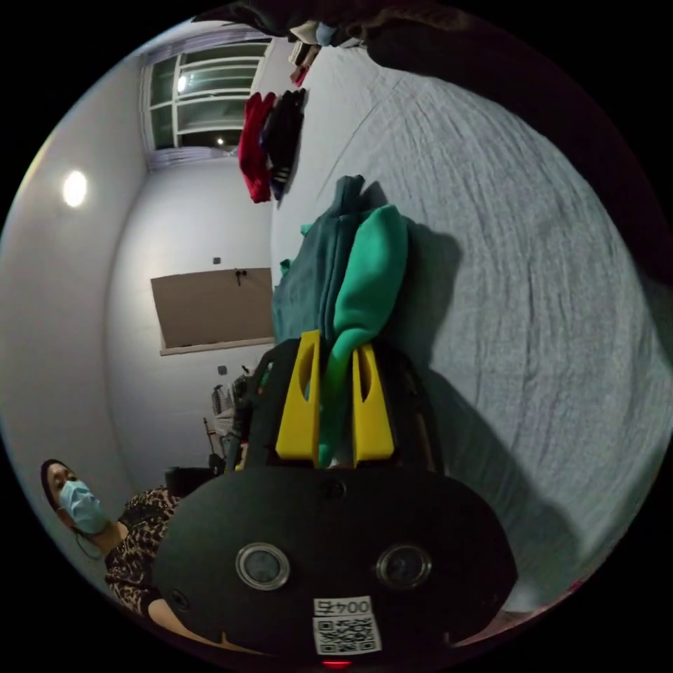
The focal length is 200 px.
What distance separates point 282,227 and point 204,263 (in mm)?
2357

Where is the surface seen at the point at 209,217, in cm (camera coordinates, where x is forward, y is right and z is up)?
(219.4, -191.4, 185.3)

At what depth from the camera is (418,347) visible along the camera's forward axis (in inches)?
5.60

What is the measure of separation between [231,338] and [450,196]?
2553mm

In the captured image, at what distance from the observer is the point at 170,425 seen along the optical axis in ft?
5.83

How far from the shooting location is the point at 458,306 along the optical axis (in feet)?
0.35

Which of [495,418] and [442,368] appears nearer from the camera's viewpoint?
[495,418]

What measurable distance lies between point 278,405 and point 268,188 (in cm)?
80.5

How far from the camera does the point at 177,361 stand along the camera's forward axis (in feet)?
6.33

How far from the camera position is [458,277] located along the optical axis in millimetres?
103

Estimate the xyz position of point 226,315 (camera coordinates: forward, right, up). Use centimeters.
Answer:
(207.2, -131.2, 31.5)

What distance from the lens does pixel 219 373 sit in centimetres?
214.4

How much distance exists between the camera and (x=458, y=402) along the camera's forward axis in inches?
4.39

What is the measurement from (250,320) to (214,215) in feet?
5.95

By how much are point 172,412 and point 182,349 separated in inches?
31.75

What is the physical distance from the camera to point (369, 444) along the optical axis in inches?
2.49

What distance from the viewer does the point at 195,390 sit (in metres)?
1.99

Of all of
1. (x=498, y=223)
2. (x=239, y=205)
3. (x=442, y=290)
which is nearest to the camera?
(x=498, y=223)

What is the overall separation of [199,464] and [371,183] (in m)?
3.00

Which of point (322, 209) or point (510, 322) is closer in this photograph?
point (510, 322)

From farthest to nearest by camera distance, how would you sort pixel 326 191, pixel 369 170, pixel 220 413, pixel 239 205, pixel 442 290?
pixel 239 205 > pixel 220 413 > pixel 326 191 > pixel 369 170 > pixel 442 290

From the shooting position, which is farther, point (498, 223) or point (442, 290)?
point (442, 290)

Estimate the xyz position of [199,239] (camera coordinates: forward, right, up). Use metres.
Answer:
(2.137, -1.971, 1.457)
